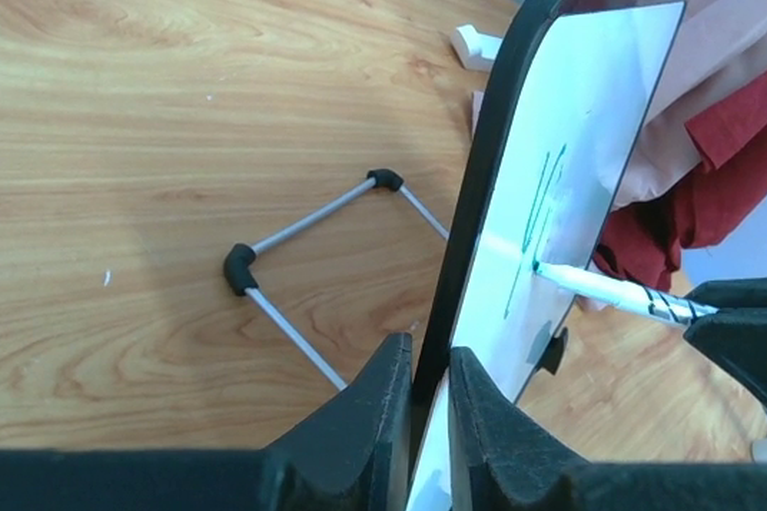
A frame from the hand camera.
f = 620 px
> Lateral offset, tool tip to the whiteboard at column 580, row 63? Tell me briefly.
Estimate: 0.034 metres to the right.
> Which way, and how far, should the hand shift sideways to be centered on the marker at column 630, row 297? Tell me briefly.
Maybe 0.065 metres to the right.
